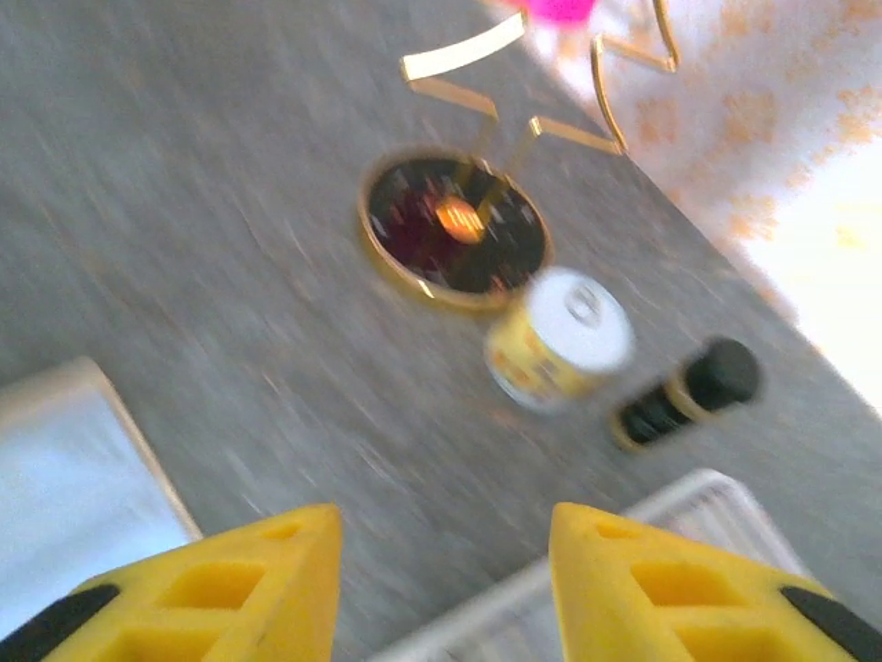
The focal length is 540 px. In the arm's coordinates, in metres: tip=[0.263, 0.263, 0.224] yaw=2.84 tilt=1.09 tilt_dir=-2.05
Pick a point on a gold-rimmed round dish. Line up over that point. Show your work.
Gold-rimmed round dish: pixel (455, 228)
Spot straight below the gripper: (303, 635)
Error right in the image ≈ 0.070 m
Error up in the image ≈ 0.268 m
Image right, in the arm's axes = (cos(yaw), sin(yaw)) = (cos(2.84), sin(2.84)) = (-0.955, 0.297)
Image up, in the arm's axes = (-sin(yaw), cos(yaw)) = (-0.297, -0.955)
Move = error right × image right + error up × image up = 0.070 × (-0.955, 0.297) + 0.268 × (-0.297, -0.955) = (-0.146, -0.235) m
Goal = tip + move = (0.263, 0.263) + (-0.146, -0.235) = (0.117, 0.028) m
Length of the move = √((-0.146)² + (-0.235)²) = 0.277 m
Lined up already (within 0.02 m)? 0.277 ≥ 0.02, so no
